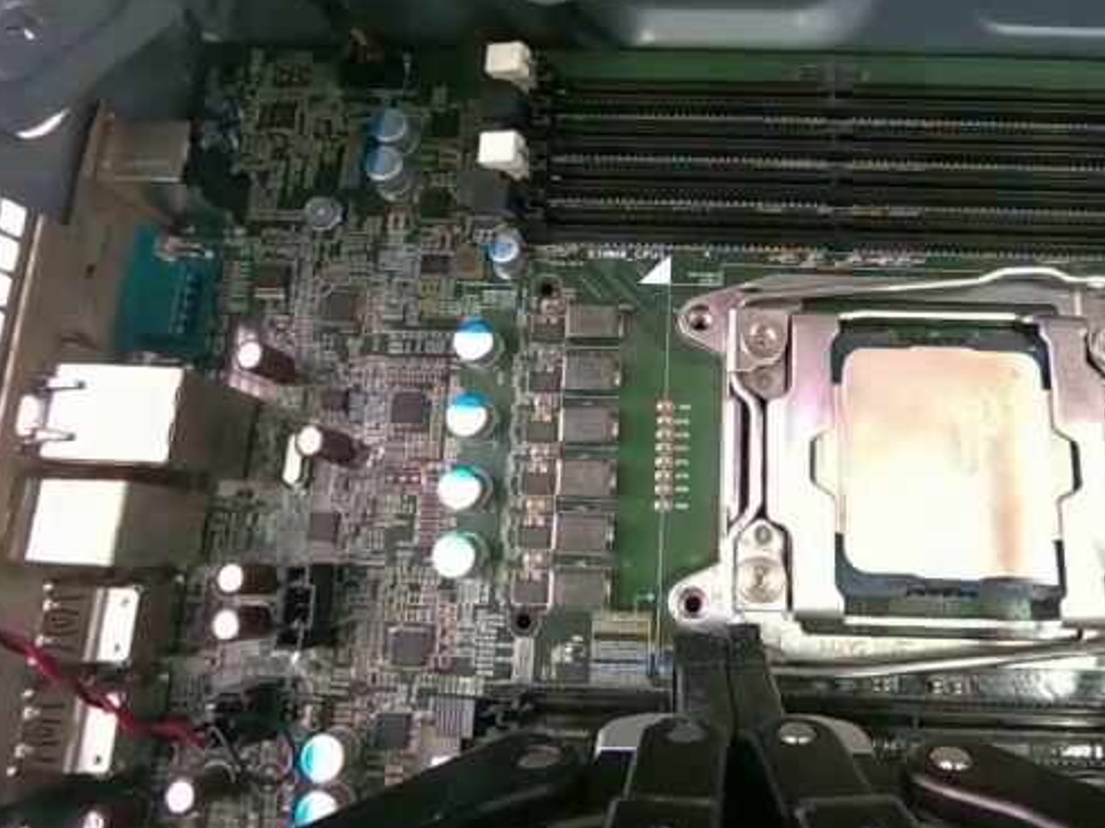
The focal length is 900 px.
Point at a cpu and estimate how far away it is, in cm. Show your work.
Position in the image: (950, 464)
Opposite edges: (833, 463), (1070, 463)
Size in the image = 1070 - 833 = 237 px
Actual size ≈ 4.5 cm
Distance = focal length · actual size / size in the image = 900 · 4.5 / 237 = 17.1 cm
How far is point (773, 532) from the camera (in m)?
0.169
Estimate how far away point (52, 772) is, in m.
0.153
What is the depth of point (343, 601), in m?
0.171
